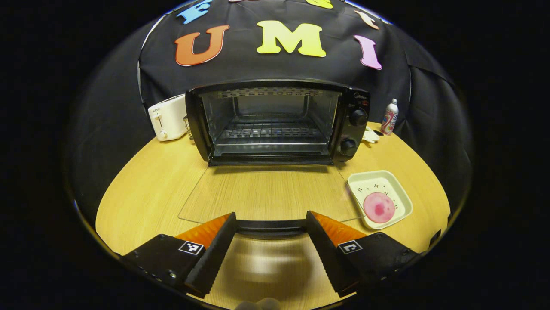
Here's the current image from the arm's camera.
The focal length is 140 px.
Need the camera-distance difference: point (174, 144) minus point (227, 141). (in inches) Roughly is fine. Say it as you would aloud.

Three inches.

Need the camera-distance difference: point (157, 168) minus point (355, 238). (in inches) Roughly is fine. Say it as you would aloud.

Eight inches.

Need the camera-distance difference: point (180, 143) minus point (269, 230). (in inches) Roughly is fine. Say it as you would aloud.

Nine inches.

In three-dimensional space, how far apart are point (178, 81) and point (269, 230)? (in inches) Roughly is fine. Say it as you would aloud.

Thirty-one inches.

